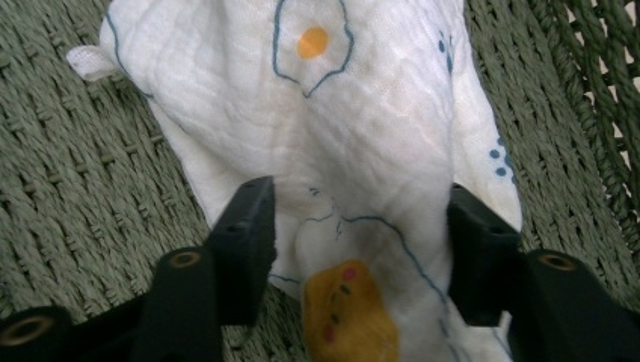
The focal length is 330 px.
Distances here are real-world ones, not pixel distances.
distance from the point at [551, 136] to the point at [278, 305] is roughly 5.4 inches
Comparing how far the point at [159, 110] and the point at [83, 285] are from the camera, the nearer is the point at [159, 110].
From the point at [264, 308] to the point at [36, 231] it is 3.8 inches.
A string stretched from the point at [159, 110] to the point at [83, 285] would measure 3.2 inches.
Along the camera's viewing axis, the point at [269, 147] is 3.7 inches out.
